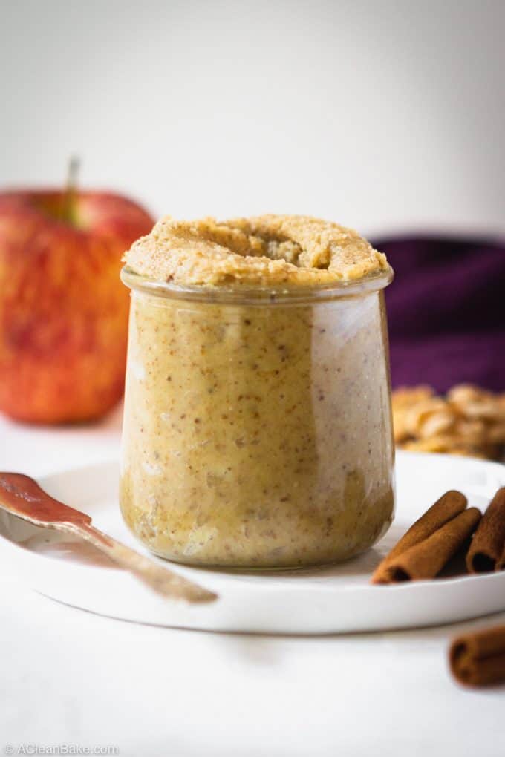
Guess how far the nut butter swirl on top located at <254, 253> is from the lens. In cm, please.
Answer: 41.4cm
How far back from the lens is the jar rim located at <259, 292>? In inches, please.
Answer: 14.7in
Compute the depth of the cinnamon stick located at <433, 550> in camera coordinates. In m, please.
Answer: 0.381m
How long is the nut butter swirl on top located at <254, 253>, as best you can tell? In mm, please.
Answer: 61mm
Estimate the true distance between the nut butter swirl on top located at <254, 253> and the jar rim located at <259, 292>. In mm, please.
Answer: 42mm
